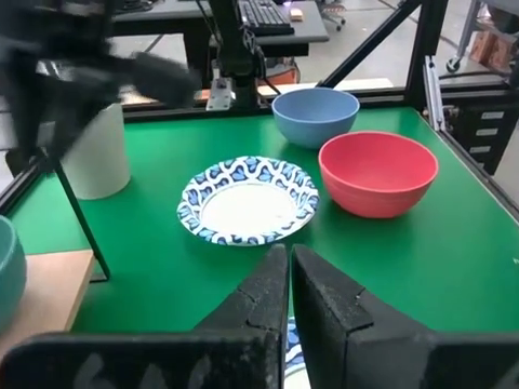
Operator: Along the approach direction, how far is the blue-rimmed bowl at x=250, y=199 past the fingertips?
Robot: 14.9 in
Operator: Would you need to slide right to line up with the blue-rimmed bowl at x=250, y=199?
Robot: No
